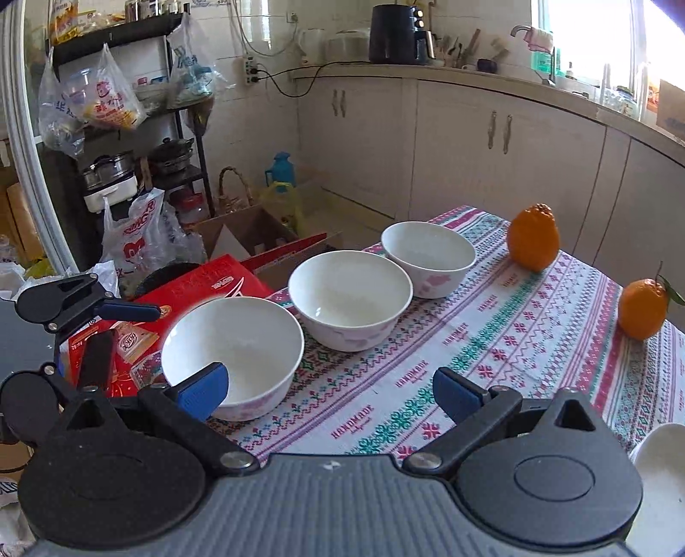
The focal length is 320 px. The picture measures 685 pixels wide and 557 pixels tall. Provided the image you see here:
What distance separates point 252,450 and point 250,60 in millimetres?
1750

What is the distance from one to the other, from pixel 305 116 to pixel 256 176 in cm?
45.5

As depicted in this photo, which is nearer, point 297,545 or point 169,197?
point 297,545

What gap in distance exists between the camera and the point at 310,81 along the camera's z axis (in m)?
1.463

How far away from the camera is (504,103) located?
82.3 cm

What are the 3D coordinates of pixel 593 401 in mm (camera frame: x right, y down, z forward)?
(260, 106, 223)

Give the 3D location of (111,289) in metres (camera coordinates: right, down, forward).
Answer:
(-0.537, -0.012, 0.649)

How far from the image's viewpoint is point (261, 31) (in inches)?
49.33

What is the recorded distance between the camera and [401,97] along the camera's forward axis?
1130 millimetres

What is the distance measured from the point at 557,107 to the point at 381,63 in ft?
2.539

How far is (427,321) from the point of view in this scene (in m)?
0.322

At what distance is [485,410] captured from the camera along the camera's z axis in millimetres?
76

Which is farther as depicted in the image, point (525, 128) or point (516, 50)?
point (516, 50)

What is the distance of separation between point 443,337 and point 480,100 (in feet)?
3.319

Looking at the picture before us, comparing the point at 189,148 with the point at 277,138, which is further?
the point at 277,138

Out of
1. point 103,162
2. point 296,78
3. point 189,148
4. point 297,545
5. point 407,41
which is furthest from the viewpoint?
point 296,78

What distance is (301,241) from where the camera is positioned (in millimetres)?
857

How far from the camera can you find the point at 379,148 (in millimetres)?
1370

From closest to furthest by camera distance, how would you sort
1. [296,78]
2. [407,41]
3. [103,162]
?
[103,162], [407,41], [296,78]

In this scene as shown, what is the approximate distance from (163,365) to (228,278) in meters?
0.436

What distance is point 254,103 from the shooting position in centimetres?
148.3

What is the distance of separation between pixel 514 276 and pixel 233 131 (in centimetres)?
160.6

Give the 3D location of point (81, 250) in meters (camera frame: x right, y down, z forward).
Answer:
(-1.028, -0.180, 1.014)
